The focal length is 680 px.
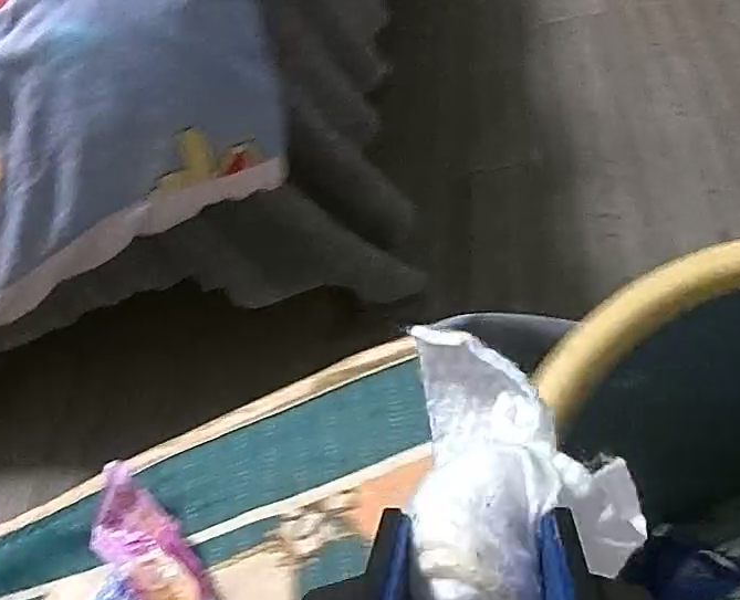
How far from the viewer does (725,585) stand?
1.053 feet

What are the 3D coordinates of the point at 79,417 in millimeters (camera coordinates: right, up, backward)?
(-403, -149, -863)

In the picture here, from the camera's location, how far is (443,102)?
90.8cm

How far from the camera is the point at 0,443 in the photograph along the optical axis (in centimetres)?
92.8

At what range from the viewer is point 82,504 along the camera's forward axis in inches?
15.76

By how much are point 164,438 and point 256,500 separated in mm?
455

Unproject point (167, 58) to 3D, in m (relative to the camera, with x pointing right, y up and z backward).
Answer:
(-0.128, 0.150, -0.390)

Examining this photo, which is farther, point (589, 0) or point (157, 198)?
point (589, 0)

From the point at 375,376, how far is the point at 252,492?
3.55 inches

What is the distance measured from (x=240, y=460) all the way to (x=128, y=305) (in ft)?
2.167

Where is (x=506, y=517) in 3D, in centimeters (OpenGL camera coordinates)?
(2.4, -3.9, -11.5)

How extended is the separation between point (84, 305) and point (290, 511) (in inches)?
18.36

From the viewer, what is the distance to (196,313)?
86.6 cm

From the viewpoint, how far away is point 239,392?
742mm

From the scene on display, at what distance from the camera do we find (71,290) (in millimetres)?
669

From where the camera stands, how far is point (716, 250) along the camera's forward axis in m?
0.270

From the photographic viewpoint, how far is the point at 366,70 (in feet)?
2.355

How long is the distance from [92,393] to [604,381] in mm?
778

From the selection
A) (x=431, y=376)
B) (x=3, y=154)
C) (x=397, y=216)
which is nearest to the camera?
(x=431, y=376)

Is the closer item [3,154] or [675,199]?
[3,154]

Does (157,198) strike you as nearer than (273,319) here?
Yes

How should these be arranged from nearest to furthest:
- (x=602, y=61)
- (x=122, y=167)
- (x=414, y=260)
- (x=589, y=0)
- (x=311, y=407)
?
1. (x=311, y=407)
2. (x=122, y=167)
3. (x=414, y=260)
4. (x=602, y=61)
5. (x=589, y=0)

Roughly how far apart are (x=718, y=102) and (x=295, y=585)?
27.13 inches
